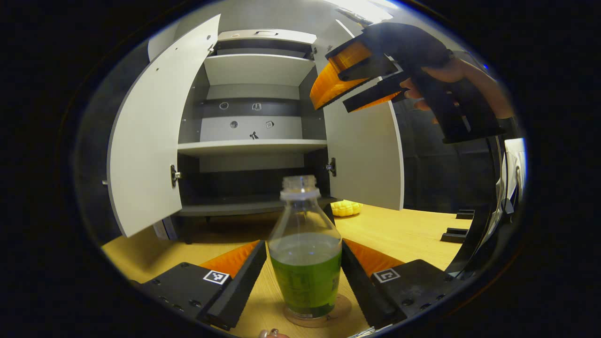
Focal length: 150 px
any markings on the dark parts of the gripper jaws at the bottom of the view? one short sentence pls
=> Yes, each side has a small square black-and-white fiducial-style tag.
Estimate the camera's range to the bottle near 306,256. Measure in mm. Leave out the unit.
=> 97
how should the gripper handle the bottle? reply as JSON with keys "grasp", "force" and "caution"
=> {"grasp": "close the jaws around the sides of the body and keep it upright", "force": "gentle, just enough to stop slipping", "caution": "there's liquid inside and no cap is visible, so avoid tilting or squeezing hard"}
Range to the cabinet near 253,117 (mm)? Leave out the unit.
=> 667
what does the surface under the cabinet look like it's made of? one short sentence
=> It looks like light yellowish wood or a wood-effect laminate.
